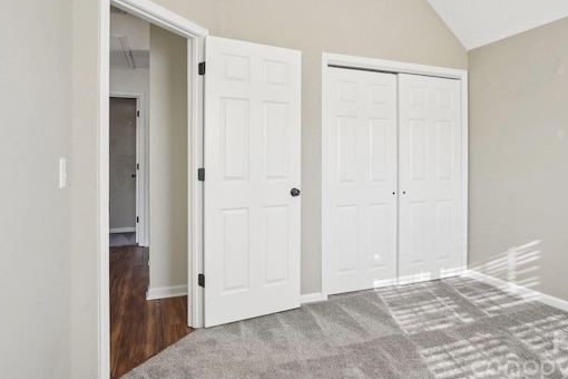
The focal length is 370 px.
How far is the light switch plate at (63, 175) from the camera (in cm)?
166.1
